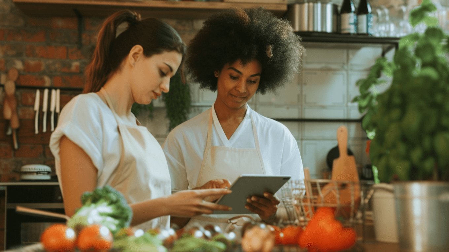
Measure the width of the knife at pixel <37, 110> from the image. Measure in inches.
Around 1.3 in.
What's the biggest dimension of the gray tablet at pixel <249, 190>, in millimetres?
Around 269 mm.
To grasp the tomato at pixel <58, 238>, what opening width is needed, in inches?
Around 2.9 in.
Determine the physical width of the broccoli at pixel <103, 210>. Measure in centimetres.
Around 13.2 cm.
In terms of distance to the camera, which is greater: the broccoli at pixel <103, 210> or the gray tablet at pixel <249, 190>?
The gray tablet.
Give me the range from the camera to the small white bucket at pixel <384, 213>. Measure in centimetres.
Around 148.2 cm.
